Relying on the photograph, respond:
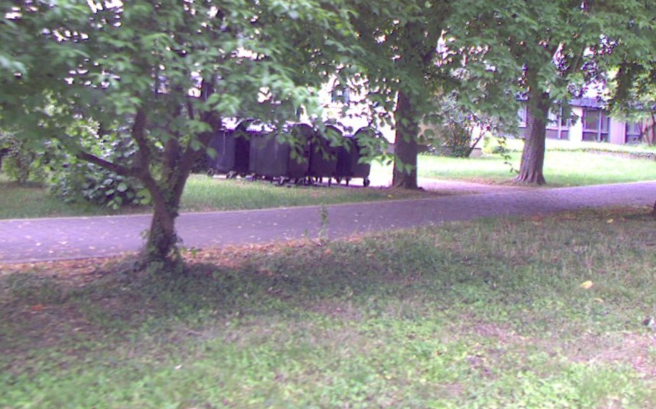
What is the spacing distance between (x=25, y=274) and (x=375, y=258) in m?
3.49

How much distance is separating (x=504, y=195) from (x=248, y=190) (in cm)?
588

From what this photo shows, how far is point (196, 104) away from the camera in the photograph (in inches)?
153

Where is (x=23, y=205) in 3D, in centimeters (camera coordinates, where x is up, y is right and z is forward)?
(-3, -430, 1111)

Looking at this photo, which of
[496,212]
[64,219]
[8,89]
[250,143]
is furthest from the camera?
[250,143]

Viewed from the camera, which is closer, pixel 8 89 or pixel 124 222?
pixel 8 89

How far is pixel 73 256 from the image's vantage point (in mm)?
7354

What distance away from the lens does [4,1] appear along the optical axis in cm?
333

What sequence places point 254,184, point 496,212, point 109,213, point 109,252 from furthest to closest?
1. point 254,184
2. point 496,212
3. point 109,213
4. point 109,252

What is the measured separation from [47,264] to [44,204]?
14.6 ft

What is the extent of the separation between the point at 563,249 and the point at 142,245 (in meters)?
4.85

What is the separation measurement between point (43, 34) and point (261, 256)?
5.02 meters

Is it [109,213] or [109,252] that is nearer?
[109,252]

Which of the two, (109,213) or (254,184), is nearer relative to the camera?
(109,213)

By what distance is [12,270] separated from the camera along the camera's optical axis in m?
6.47

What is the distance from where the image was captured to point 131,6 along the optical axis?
155 inches

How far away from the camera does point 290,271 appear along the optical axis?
24.2 feet

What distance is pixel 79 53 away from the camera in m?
3.59

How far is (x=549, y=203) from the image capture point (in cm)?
1661

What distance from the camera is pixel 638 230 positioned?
1152cm

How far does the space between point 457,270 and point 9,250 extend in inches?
165

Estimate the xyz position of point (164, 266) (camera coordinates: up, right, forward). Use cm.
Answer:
(-52, -143, 703)

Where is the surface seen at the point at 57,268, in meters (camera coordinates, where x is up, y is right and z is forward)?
(-0.54, -2.36, 6.94)
